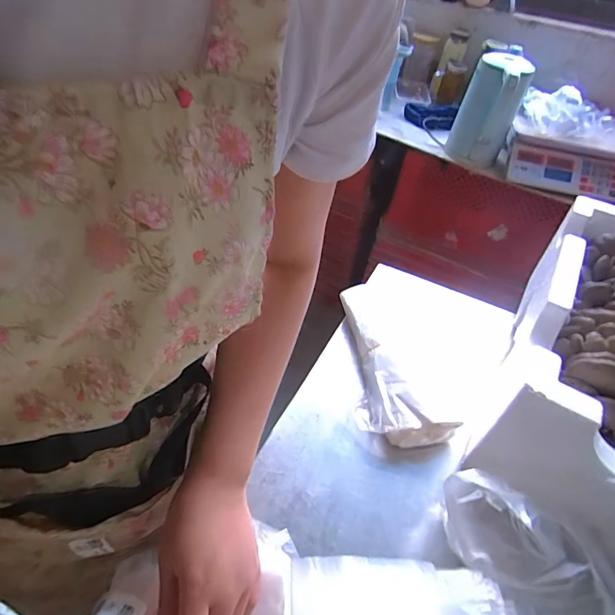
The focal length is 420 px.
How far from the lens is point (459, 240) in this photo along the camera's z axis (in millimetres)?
1199

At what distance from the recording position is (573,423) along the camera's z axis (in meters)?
0.345

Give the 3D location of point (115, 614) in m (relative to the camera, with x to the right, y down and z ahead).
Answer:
(-0.149, 0.240, 0.327)

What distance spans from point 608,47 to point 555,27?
14.9 centimetres

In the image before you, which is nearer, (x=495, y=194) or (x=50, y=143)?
(x=50, y=143)

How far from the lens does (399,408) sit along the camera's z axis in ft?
1.569

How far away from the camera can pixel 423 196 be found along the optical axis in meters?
1.229

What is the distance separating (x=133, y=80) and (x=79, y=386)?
0.167 m

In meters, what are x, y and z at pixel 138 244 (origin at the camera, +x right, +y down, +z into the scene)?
(-0.067, -0.025, 0.166)

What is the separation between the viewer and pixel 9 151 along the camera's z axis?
0.466 ft

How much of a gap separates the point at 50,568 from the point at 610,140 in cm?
134.8

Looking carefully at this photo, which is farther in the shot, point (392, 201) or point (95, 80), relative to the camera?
point (392, 201)

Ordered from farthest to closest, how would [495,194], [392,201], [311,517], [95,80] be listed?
[392,201] > [495,194] > [311,517] > [95,80]

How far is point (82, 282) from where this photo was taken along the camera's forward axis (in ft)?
0.558

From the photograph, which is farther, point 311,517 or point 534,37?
point 534,37

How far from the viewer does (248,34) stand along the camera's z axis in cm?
15.9

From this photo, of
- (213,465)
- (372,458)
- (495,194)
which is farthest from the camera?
(495,194)

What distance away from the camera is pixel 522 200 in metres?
1.078

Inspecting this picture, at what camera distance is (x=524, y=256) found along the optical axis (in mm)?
1091

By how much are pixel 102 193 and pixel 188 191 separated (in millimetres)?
32

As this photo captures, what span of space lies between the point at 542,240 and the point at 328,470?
2.926ft

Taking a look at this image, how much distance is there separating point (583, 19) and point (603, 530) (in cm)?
133.8

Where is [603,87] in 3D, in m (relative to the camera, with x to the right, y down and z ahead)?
(0.802, -0.597, 1.135)
